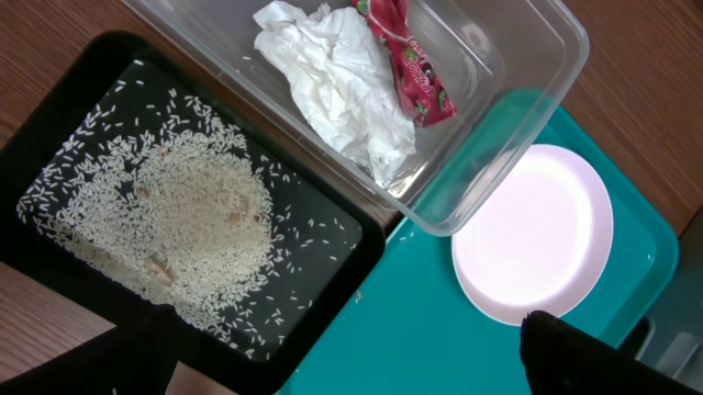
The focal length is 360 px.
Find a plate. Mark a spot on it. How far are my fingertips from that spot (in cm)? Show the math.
Where the fingertips would meet: at (349, 324), depth: about 9.5 cm
Plate: at (531, 247), depth: about 37.9 cm
Ahead = object depth - fingertip depth = 37.9 - 9.5 = 28.4 cm
Right of the fingertips: about 19.1 cm
Down from the fingertips: about 1.8 cm
Straight-line distance = sqrt(ahead^2 + right^2 + down^2) = sqrt(28.4^2 + 19.1^2 + 1.8^2) = 34.3 cm
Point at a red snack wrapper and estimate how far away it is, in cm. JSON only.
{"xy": [428, 108], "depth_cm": 28.8}
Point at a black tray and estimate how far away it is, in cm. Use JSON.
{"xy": [257, 376], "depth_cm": 33.0}
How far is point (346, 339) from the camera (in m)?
0.35
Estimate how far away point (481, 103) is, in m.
0.34
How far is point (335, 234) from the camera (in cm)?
33.8
